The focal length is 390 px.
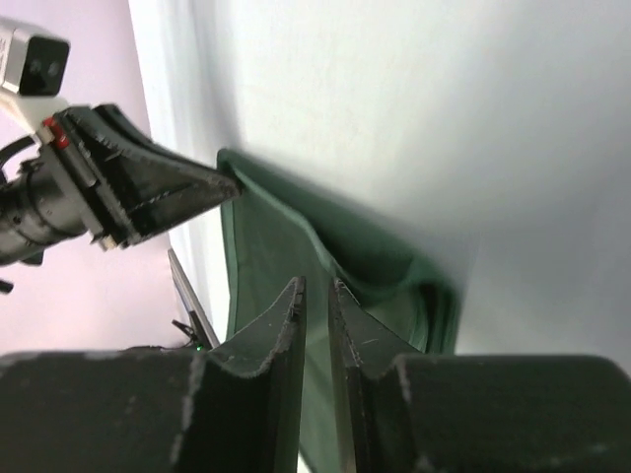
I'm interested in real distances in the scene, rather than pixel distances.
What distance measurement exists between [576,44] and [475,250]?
65 millimetres

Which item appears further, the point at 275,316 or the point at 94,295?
the point at 94,295

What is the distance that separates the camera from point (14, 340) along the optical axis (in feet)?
2.48

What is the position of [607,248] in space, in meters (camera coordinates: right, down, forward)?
(0.072, 0.005, 0.098)

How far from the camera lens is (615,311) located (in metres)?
0.10

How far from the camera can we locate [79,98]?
2.120 feet

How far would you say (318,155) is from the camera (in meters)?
0.21

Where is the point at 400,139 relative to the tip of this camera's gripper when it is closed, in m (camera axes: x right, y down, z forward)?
(0.032, -0.053, 0.004)

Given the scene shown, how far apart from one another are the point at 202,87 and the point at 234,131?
0.09 m

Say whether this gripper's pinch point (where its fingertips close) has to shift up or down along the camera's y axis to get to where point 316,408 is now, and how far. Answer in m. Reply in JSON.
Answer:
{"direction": "down", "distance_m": 0.107}

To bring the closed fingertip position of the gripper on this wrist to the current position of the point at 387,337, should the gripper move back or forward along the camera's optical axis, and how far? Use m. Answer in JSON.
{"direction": "back", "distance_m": 0.062}

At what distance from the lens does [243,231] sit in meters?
0.32

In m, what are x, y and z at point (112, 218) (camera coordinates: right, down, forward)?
(-0.149, -0.009, 0.273)

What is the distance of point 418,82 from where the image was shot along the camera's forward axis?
14.0 centimetres

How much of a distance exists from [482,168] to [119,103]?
717 millimetres

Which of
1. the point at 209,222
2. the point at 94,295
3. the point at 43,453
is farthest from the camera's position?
the point at 94,295

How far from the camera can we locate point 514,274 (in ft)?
0.40

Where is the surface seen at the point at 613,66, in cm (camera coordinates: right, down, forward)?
(6.7, -3.8, 9.0)

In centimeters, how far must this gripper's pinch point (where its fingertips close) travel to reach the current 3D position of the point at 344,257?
6.1

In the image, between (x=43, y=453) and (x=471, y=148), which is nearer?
(x=43, y=453)

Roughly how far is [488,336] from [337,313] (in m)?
0.06

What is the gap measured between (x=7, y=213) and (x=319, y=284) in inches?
9.21

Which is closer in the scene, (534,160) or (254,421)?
(254,421)

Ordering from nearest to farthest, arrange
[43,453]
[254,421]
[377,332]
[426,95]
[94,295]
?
[43,453] < [254,421] < [377,332] < [426,95] < [94,295]

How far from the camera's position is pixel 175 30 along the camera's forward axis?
0.41 metres

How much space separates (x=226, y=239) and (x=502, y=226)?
0.27 m

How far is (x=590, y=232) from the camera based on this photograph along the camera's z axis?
0.330 feet
